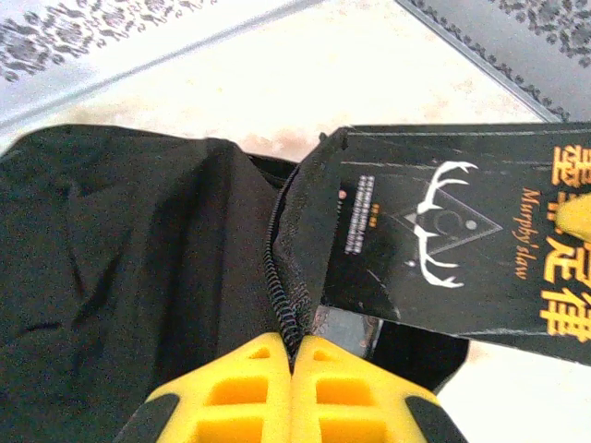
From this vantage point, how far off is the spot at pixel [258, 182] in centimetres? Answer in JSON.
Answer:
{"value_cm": 33.6}
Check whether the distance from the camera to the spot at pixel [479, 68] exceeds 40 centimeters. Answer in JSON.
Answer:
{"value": true}
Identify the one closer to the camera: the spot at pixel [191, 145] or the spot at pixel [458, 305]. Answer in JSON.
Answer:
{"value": "spot at pixel [458, 305]"}
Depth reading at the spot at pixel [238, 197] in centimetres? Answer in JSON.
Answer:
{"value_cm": 32.8}
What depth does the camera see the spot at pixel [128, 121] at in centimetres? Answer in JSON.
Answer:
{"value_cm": 49.1}
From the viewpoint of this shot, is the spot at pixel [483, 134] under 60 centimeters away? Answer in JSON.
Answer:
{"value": true}
